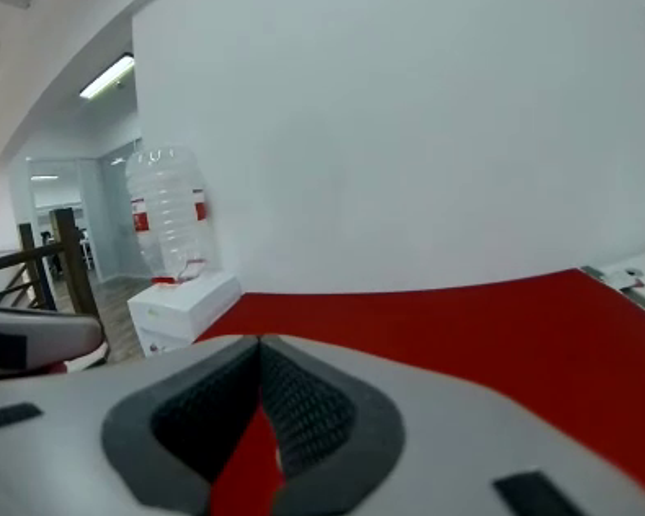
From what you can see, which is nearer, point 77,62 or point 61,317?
point 61,317

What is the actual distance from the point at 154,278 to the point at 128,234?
153.20 inches

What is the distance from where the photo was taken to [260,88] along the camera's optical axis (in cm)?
68.7

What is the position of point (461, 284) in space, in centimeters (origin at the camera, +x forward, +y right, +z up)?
(77.8, 43.6, -9.2)

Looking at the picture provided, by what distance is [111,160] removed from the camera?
3033 millimetres

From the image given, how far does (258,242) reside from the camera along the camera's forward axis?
853 mm

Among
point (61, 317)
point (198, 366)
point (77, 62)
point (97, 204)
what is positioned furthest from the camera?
point (97, 204)

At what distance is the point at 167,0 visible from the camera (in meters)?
0.585

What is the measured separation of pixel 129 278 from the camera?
3661 mm

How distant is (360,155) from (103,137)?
456.6 centimetres

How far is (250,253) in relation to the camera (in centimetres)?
87.2

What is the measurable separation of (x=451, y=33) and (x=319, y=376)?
93.3 centimetres

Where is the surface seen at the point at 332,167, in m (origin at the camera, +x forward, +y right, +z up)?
(0.736, 0.038, 0.275)

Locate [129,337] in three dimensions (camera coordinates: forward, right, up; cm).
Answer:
(204.6, -191.2, -91.5)

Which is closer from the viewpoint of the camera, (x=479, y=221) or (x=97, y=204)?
(x=479, y=221)

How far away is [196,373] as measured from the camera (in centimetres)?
6.9

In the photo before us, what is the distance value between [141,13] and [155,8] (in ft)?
0.365

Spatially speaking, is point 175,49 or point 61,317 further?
point 175,49

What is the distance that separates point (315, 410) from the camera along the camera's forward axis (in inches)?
3.13

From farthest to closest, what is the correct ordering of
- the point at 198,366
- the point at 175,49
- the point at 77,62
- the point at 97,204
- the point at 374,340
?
the point at 97,204 > the point at 77,62 > the point at 175,49 > the point at 374,340 > the point at 198,366

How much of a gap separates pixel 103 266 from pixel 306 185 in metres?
4.748

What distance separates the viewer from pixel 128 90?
2.388m

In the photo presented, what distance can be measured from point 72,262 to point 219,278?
160.5cm
